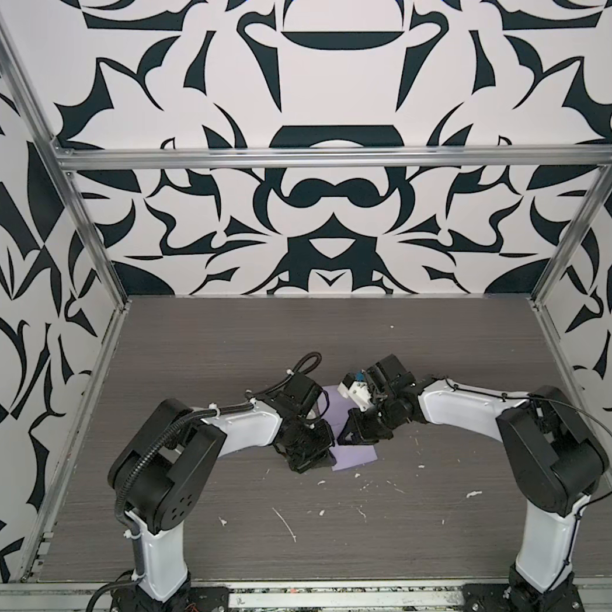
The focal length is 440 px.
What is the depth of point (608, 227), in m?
1.01
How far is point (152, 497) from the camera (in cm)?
48.6
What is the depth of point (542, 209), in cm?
108.5
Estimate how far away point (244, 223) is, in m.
1.11
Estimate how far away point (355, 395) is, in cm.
90.8
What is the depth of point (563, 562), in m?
0.62
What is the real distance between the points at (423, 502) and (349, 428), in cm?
20.5
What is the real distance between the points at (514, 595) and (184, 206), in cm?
102.2
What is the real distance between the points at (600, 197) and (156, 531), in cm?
113.5
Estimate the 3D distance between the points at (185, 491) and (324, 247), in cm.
80.8
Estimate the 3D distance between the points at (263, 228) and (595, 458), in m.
0.87
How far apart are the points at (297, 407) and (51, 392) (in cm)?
57.7
